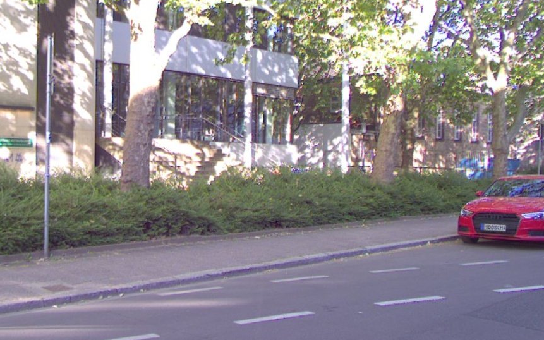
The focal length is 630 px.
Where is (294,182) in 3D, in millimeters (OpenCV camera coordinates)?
(485, 294, 15879)

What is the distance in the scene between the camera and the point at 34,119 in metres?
17.4

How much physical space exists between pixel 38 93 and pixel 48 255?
995 cm

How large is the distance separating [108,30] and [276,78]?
1469 cm

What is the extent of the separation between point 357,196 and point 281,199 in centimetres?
302

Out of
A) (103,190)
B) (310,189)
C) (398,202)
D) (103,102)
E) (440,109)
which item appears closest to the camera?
(103,190)

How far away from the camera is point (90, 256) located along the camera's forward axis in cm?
916

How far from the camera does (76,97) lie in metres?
18.6

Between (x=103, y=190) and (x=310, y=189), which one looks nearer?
(x=103, y=190)

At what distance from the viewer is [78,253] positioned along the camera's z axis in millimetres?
9263

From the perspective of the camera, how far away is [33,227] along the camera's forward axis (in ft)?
29.1

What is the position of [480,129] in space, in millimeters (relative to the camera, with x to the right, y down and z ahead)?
(18366, -3525, 62586)

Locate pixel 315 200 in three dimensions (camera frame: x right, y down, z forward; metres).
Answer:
(0.93, 0.65, 14.86)

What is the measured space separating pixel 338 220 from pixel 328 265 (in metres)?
5.03

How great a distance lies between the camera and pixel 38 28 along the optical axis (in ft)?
57.5

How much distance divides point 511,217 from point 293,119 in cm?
2915

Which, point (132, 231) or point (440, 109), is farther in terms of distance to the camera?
point (440, 109)

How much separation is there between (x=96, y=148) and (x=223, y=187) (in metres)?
7.85

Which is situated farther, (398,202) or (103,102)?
(103,102)

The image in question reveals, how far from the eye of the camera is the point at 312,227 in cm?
1435

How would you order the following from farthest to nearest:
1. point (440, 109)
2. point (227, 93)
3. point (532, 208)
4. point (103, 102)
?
point (440, 109)
point (227, 93)
point (103, 102)
point (532, 208)

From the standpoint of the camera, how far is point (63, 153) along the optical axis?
1823cm

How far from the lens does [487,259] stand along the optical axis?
11436 millimetres
